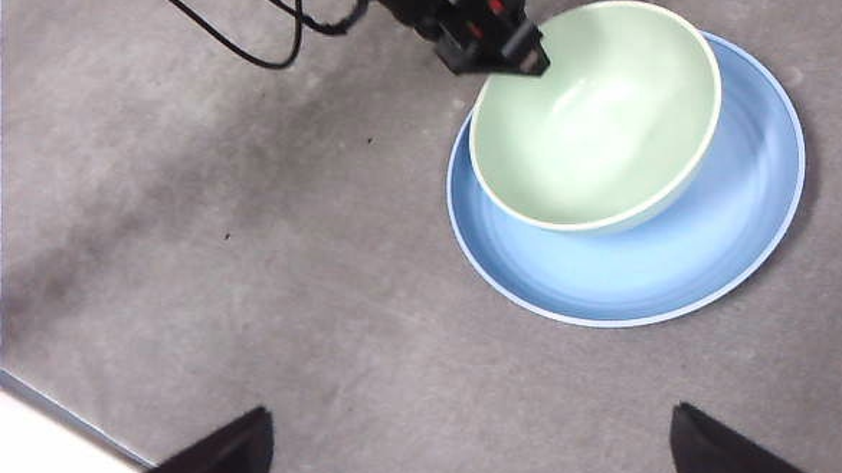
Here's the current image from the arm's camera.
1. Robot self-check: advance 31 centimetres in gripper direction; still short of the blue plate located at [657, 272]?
no
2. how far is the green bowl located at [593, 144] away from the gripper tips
30 centimetres
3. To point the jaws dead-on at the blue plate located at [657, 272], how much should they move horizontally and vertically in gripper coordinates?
right 10 centimetres and down 6 centimetres
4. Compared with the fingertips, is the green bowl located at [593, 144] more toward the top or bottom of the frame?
top
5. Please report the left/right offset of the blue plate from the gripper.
right 10 centimetres
